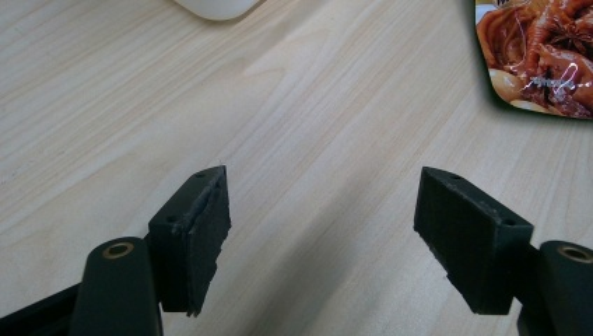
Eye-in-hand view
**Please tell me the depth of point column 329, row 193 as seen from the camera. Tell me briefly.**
144 mm or so.

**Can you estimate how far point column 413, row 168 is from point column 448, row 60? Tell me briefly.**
Roughly 80 mm in a straight line.

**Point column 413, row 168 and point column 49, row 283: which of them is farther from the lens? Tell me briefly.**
Farther: point column 413, row 168

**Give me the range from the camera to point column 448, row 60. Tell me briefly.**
It's about 184 mm away.

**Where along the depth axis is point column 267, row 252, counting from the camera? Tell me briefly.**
It's roughly 131 mm from the lens.

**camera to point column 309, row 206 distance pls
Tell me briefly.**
Approximately 141 mm.

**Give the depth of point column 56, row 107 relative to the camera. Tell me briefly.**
Maybe 150 mm.

